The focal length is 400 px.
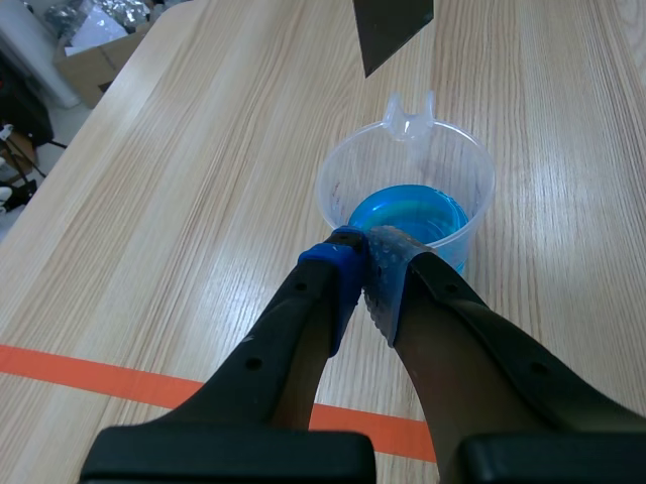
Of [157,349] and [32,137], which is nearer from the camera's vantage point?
[157,349]

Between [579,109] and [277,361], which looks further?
[579,109]

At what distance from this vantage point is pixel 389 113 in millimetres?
234

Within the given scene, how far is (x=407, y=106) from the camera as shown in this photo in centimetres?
36.3

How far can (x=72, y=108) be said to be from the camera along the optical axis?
195.7cm

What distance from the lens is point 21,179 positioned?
1653 millimetres

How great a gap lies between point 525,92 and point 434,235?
0.181 m

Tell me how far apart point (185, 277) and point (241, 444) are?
0.284m

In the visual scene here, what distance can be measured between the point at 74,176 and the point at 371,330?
1.170 ft

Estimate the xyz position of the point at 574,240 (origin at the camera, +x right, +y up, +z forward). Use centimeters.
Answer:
(16.4, 0.6, 26.0)

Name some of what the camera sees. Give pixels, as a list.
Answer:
- beaker (404, 171)

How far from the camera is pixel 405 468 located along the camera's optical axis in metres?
0.211

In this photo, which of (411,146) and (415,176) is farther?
(415,176)

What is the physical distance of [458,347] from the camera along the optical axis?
0.266 ft

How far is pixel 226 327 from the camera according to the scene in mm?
280

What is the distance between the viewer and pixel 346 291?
11.5cm

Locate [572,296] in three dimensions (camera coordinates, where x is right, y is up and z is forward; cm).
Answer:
(15.1, -2.9, 24.1)

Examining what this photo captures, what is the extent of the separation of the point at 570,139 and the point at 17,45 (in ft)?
7.347
